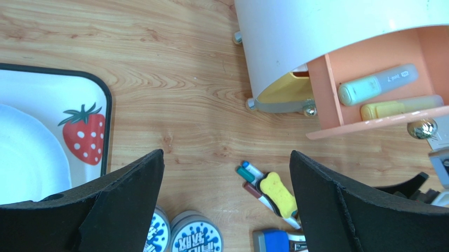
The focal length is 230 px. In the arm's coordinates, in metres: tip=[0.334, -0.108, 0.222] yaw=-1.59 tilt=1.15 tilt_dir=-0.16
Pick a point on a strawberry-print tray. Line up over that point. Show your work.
Strawberry-print tray: pixel (63, 96)
Going straight down, the gripper lands at: (185, 173)
Gap right in the picture ≈ -0.175 m
Gap up in the picture ≈ 0.099 m
Picture right, in the arm's axes = (cos(yaw), sin(yaw)) = (cos(-1.59), sin(-1.59)) = (-0.019, -1.000)
Picture up, in the arm's axes = (-sin(yaw), cos(yaw)) = (1.000, -0.019)
Move = gap right · picture right + gap up · picture up = -0.175 · (-0.019, -1.000) + 0.099 · (1.000, -0.019) = (0.102, 0.173) m
Goal = tip + move = (0.334, -0.108) + (0.102, 0.173) = (0.436, 0.065) m
Length of the move = √(0.102² + 0.173²) = 0.201 m
Lined up before moving (within 0.02 m)? 0.201 ≥ 0.02, so no
